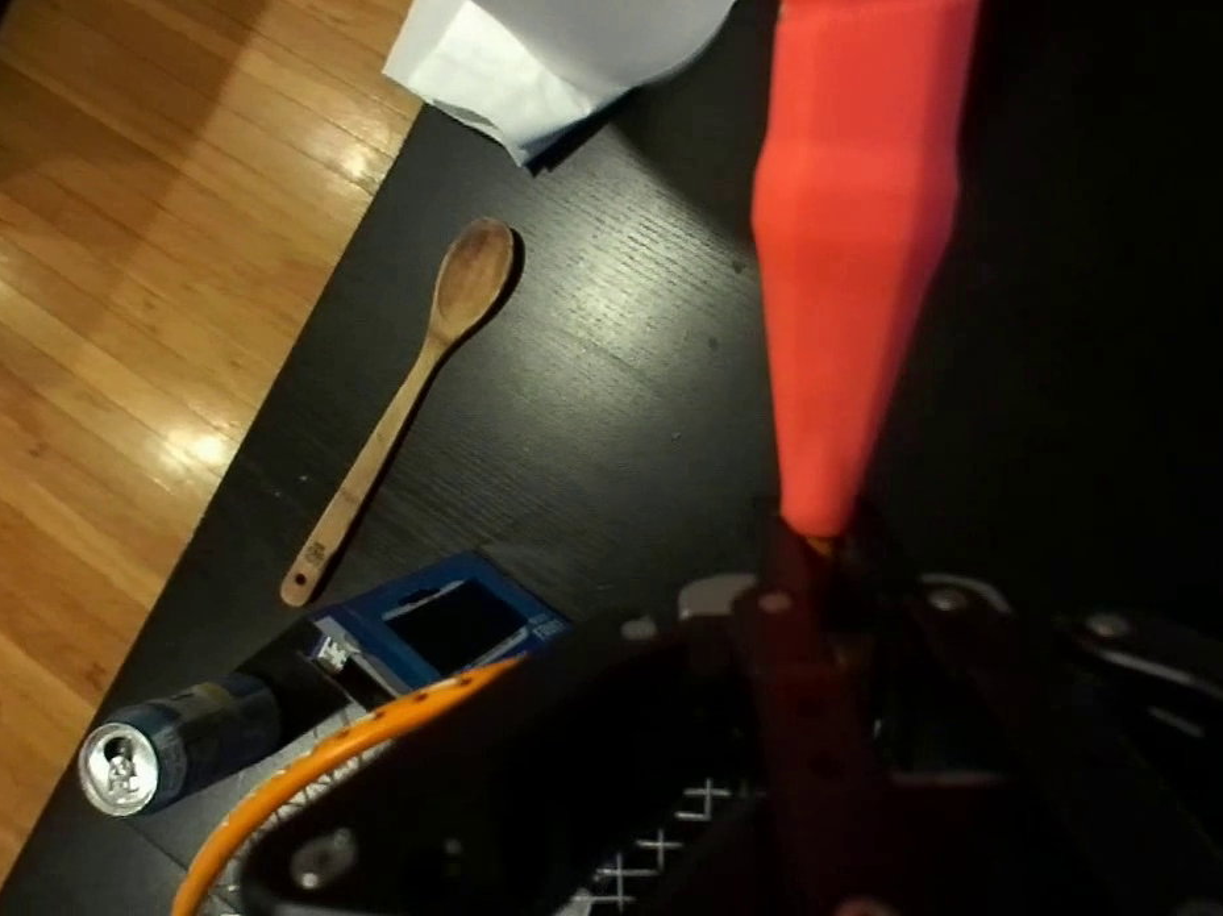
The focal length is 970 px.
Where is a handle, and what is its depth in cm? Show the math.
Location: (340, 516)
Endpoints: (288, 604), (438, 342)
Size in the image = sqrt((438 - 288)^2 + (604 - 342)^2) = 302 px
Real size: about 20.8 cm
Depth = focal length * real size / size in the image = 970 * 20.8 / 302 = 66.8 cm
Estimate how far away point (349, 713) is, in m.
0.67
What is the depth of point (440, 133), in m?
0.65
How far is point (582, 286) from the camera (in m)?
0.63
